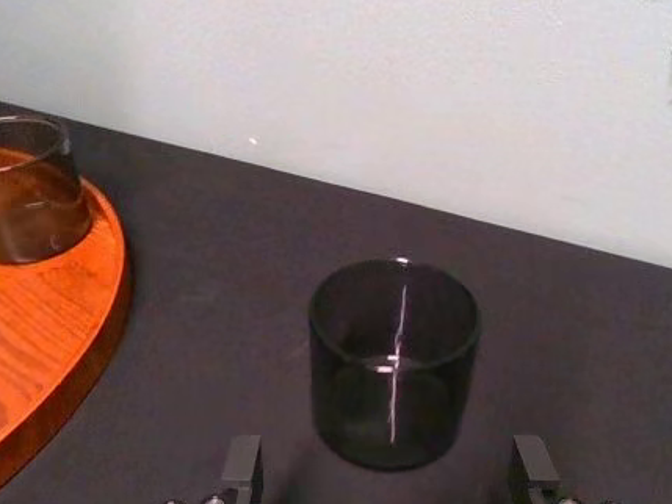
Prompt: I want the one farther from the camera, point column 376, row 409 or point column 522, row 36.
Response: Point column 522, row 36.

